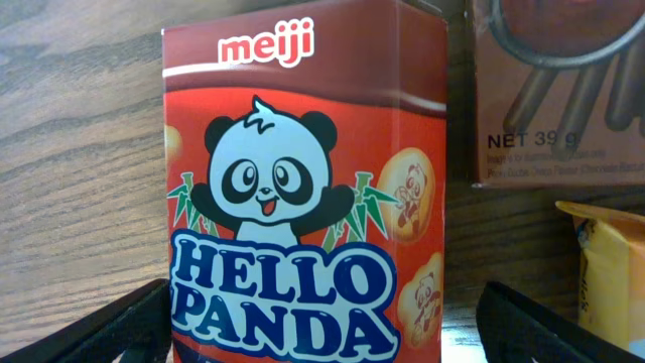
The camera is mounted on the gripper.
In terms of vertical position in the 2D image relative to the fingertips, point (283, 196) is further up.
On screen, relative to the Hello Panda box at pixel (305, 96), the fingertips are lower.
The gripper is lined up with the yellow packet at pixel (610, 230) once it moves 6.9 centimetres right and 2.8 centimetres up.
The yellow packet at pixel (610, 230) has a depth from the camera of 7.7 centimetres.
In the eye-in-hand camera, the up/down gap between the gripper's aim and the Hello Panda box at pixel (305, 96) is 5.7 centimetres up.
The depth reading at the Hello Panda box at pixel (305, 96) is 7.3 centimetres.
